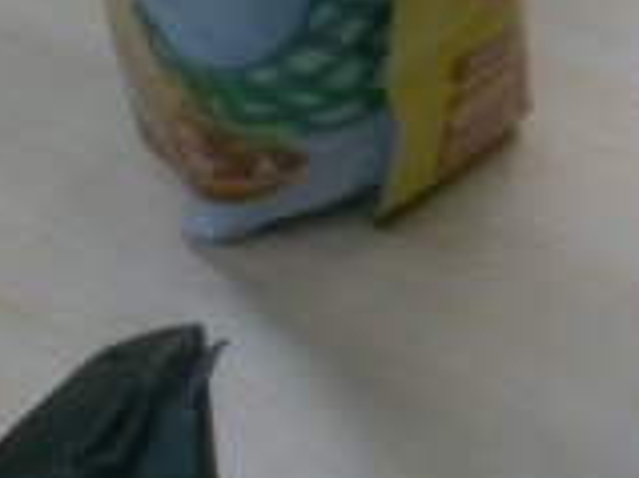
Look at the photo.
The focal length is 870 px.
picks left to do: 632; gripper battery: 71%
how far away is the spot at column 576, row 319 from the camera in this shot
Report lengths in millimeters.
about 161mm
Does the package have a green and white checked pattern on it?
Yes, part of its front has a green and white checked pattern.
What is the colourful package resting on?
A pale, wood-look surface.
i need the depth for the yellow seasoning pouch seen at column 303, row 2
Report lengths in millimeters.
about 127mm
is the spot at column 271, row 110 closer than 300mm to the camera
yes
What's the camera's distance to the spot at column 70, row 226? Report lengths in millimeters.
about 200mm
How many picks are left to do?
632 picks
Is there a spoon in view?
No, there isn't.
